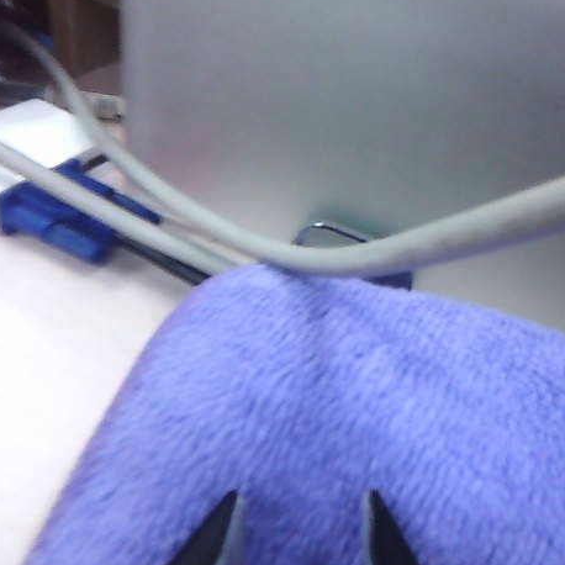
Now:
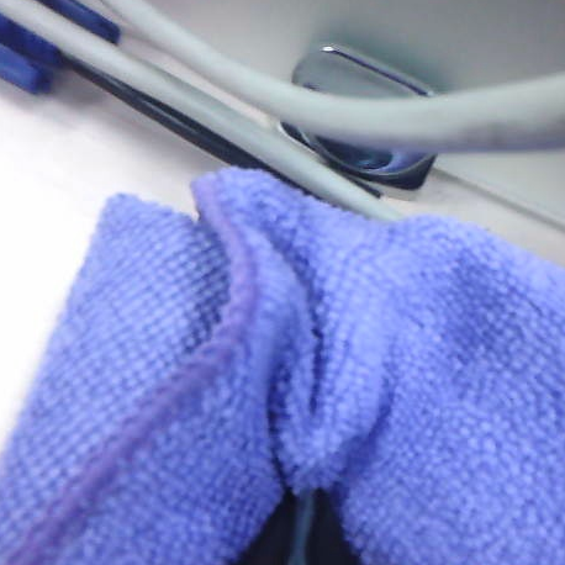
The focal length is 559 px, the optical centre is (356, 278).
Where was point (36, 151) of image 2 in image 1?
[89, 304]
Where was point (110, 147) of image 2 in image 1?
[145, 301]
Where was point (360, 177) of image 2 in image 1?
hidden
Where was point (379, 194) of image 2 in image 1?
hidden
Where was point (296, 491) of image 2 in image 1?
moved
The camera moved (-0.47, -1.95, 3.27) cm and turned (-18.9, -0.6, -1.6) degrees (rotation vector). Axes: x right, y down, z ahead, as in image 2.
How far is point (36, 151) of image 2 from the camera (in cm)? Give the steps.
Same point in image 1: (89, 304)
Lens distortion: small
With the camera's turn undone = (89, 304) rotated by (18.9, 0.6, 1.6) degrees = (87, 108)
Shift in x = 87 − 36 = 51 px
Pixels from centre = 87 − 356 = -269 px
Depth = (focal length × move right − pixels from centre × move ahead) / shift = (559 × (-0.47) − (-269) × 3.27) / 51 = (-262.73 − (-879.63)) / 51 = 616.9 / 51 = 12.1 cm
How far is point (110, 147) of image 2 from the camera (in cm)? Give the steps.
Same point in image 1: (145, 301)
Lens distortion: small
With the camera's turn undone = (145, 301) rotated by (18.9, 0.6, 1.6) degrees = (145, 106)
Shift in y = 106 − 147 = -41 px
Pixels from centre = 106 − 278 = -172 px
Depth = (focal length × move down − pixels from centre × move ahead) / shift = (559 × (-1.95) − (-172) × 3.27) / (-41) = (-1090.05 − (-562.44)) / (-41) = -527.61 / (-41) = 12.9 cm
